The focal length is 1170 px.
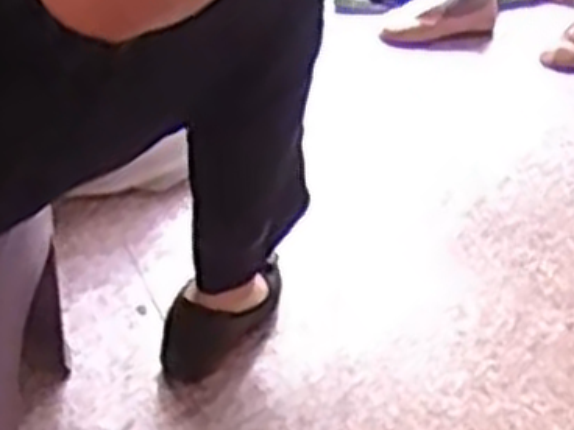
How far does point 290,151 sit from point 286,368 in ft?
0.888

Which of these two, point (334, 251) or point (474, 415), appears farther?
point (334, 251)

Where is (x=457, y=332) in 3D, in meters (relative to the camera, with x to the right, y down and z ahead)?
(0.195, 0.134, 1.330)

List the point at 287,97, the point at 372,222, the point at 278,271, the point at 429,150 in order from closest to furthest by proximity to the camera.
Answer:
the point at 287,97
the point at 278,271
the point at 372,222
the point at 429,150

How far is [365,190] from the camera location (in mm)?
1656

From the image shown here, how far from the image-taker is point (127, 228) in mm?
1403

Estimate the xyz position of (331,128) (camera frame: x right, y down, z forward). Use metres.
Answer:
(0.067, -0.131, 1.762)

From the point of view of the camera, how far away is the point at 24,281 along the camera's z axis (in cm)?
91.3

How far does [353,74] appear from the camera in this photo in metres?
1.887

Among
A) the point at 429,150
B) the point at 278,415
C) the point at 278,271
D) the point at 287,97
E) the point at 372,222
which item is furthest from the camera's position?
the point at 429,150

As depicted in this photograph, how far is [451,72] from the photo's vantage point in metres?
1.921

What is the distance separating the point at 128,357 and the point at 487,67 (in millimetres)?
966

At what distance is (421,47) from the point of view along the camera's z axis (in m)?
1.933

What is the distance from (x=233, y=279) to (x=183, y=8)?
456 mm

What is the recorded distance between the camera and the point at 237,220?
111.8cm

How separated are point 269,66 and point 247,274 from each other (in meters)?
0.256

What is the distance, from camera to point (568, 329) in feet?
4.488

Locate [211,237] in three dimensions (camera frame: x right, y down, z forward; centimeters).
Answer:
(-7.3, 2.2, 114.0)

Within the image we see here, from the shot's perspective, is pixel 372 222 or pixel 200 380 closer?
pixel 200 380

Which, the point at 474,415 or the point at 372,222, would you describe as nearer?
the point at 474,415

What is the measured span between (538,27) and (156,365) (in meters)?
1.137

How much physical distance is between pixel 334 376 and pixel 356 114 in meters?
0.649

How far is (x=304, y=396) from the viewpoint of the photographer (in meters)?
1.215
